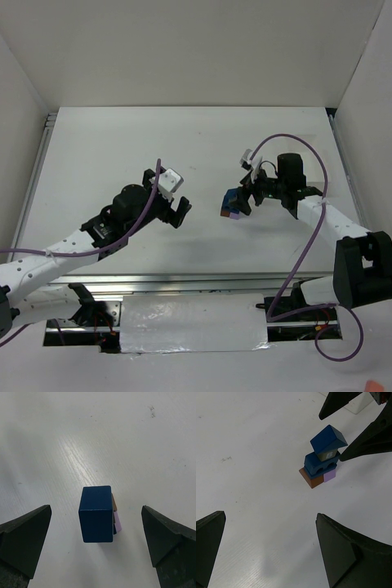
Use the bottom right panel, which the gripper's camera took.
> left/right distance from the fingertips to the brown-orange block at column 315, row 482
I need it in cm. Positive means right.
8.5
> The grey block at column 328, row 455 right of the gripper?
yes
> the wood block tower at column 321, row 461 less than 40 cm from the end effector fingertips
yes
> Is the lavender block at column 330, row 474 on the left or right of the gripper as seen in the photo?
right
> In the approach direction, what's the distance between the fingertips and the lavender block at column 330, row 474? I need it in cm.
18.2
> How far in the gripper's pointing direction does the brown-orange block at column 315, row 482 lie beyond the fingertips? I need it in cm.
16.8
